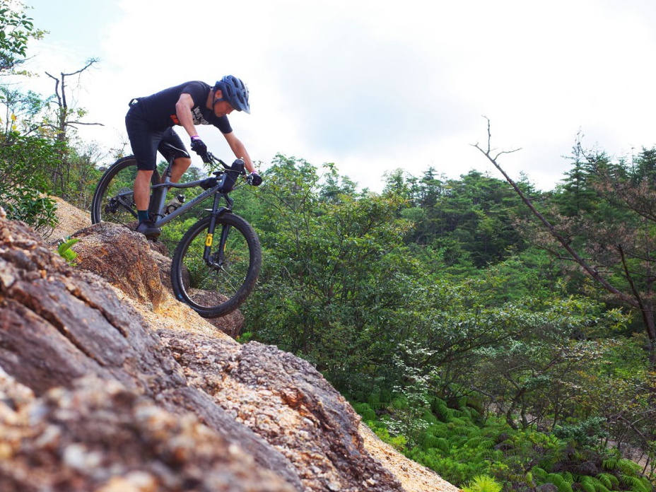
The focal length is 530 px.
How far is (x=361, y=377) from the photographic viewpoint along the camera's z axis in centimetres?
1001

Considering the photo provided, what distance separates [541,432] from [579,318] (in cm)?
242

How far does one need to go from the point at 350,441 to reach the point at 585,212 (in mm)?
27290

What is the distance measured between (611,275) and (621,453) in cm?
1464

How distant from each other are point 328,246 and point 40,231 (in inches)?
189

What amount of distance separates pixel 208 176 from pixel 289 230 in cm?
553

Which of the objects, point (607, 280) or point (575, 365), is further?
point (607, 280)

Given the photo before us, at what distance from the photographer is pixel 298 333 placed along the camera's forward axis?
10.1 m

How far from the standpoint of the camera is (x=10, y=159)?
6.02 m

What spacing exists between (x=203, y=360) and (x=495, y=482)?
474cm

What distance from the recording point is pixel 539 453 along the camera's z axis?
29.0 ft

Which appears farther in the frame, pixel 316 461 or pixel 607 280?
pixel 607 280

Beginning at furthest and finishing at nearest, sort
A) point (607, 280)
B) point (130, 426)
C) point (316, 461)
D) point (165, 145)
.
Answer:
point (607, 280) → point (165, 145) → point (316, 461) → point (130, 426)

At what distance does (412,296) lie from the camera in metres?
10.1

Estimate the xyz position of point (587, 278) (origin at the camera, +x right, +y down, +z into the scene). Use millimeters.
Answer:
(9799, 1213, 20143)

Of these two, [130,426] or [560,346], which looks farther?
[560,346]

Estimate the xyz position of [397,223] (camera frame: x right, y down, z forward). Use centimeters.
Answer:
(138, -44, 1056)

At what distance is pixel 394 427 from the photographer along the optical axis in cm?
816

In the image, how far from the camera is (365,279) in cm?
1012

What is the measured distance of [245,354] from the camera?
2762mm

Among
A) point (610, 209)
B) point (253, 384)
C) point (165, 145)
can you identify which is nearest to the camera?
point (253, 384)

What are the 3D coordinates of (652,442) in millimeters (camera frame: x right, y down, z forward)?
(5663, 3433, 9320)

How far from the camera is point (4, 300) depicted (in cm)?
124
